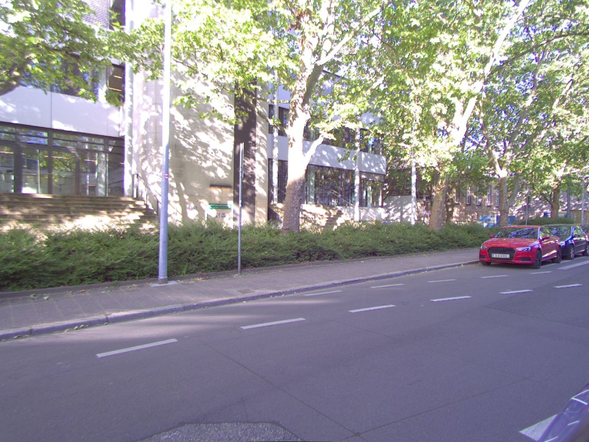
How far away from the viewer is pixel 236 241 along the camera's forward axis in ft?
33.4

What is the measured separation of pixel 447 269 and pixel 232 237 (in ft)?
22.3

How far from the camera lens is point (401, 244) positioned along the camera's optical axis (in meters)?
14.3

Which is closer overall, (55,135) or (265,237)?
(265,237)

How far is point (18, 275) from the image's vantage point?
21.4 ft

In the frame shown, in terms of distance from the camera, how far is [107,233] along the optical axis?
8.71m

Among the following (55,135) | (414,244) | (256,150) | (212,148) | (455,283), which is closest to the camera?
(455,283)

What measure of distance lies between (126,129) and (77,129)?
405cm

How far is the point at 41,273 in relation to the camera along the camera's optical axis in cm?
679

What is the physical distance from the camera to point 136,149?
1700 cm

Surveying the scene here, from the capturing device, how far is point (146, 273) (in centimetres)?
805

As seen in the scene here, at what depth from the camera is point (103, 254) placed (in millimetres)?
7837

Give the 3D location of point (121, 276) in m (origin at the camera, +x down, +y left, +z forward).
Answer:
(1.12, 3.66, 7.68)

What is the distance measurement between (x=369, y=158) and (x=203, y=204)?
64.8ft

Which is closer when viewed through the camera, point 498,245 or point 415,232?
point 498,245

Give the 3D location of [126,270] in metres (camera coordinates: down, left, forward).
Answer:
(1.01, 3.57, 7.73)

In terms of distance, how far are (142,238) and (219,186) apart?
9.08 m

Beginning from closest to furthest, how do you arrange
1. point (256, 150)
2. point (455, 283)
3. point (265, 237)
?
point (455, 283) < point (265, 237) < point (256, 150)

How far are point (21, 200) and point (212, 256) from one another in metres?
8.73

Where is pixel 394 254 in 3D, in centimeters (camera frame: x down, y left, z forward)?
(121, -376, 1386)

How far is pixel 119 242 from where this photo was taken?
8601 mm

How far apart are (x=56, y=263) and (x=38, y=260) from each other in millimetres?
415

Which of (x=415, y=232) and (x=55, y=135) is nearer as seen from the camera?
(x=415, y=232)
